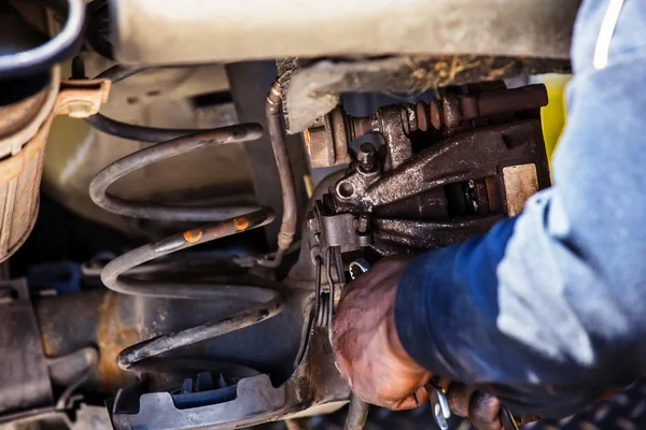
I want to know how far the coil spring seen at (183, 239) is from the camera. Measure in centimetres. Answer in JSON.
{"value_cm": 80.5}
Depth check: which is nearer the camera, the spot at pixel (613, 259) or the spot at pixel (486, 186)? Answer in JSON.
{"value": "spot at pixel (613, 259)"}
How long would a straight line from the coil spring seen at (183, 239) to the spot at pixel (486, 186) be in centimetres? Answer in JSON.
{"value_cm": 22.3}
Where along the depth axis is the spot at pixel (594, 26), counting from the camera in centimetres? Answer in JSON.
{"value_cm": 56.9}
